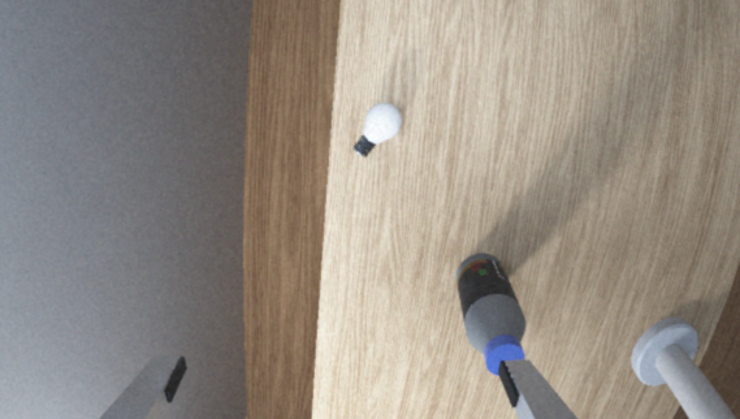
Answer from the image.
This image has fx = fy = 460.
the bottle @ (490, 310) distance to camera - 0.35 m.
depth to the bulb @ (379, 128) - 0.39 m.
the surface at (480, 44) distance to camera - 0.39 m.
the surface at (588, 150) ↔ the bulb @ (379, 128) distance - 0.21 m.
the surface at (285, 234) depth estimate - 1.28 m.
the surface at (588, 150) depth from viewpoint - 0.41 m.
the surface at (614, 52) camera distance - 0.38 m.
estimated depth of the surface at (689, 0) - 0.36 m.
